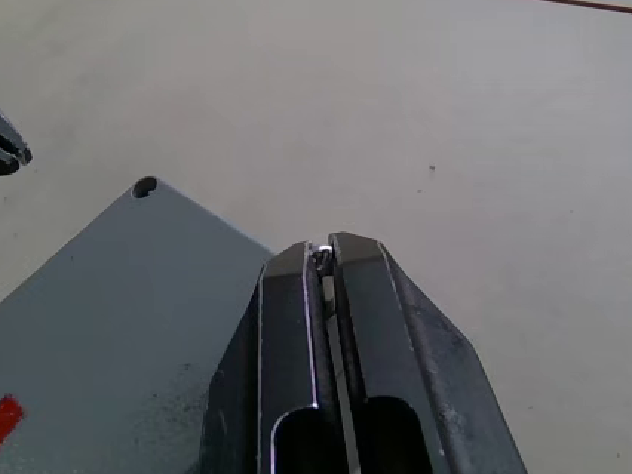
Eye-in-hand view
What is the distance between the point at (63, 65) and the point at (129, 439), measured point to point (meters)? Looks like 0.266 meters.
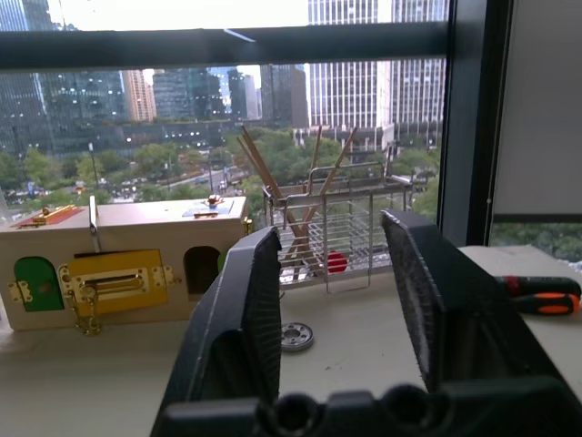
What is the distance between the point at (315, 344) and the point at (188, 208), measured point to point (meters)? Looks like 0.236 meters.
